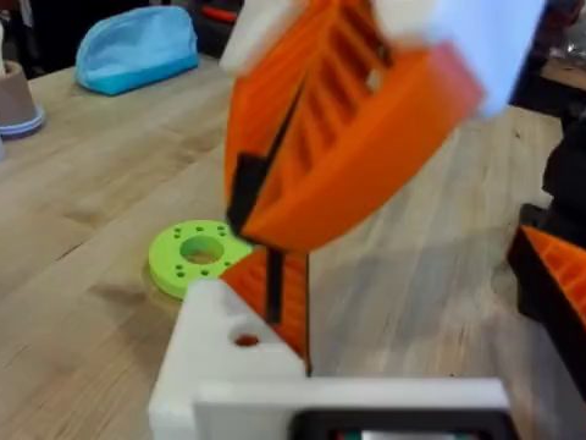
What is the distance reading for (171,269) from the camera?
36.4cm

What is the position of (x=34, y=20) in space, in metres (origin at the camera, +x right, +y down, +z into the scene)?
(-1.392, -1.076, 2.436)

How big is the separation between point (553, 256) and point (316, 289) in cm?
28.5

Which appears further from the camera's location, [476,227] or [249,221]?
[476,227]

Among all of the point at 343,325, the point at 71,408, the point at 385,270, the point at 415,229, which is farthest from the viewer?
the point at 415,229

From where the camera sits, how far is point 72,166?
0.494 metres

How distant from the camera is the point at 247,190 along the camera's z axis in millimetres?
140

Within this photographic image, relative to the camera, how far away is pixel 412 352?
35.2 centimetres

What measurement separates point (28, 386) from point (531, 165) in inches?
26.25

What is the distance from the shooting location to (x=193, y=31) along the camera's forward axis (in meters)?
0.760

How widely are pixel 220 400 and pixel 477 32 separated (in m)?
0.100

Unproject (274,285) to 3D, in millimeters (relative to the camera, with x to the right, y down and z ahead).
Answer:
(-6, 21, 141)

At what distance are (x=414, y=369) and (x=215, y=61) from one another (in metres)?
0.675

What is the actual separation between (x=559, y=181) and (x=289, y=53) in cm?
34.8

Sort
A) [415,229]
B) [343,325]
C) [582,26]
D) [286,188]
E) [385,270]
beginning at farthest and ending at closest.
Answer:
[582,26], [415,229], [385,270], [343,325], [286,188]

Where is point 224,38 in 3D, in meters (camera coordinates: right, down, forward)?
(-0.124, -0.326, 0.806)

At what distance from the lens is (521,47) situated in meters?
0.112

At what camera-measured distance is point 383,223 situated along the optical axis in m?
0.488

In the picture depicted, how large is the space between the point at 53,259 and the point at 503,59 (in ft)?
1.248

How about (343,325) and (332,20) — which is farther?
(343,325)

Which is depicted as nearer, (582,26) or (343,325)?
(343,325)

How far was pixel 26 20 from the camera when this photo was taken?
246.6 centimetres

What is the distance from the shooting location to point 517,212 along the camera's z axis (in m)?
0.544
